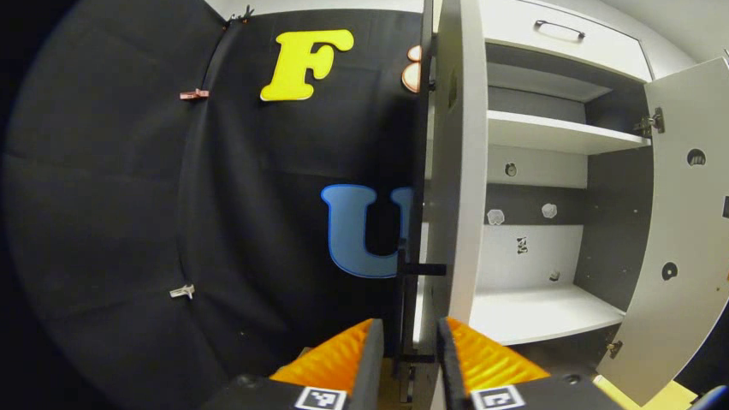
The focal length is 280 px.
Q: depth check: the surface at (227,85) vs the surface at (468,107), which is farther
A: the surface at (227,85)
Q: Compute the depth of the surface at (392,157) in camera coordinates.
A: 76.9 centimetres
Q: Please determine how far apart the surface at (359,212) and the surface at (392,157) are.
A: 20.4 centimetres
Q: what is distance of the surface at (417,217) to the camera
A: 38.5 centimetres
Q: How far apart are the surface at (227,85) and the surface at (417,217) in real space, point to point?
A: 84.2 centimetres
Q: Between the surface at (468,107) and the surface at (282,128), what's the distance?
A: 74.7 centimetres
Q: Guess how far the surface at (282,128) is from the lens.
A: 78.7 centimetres
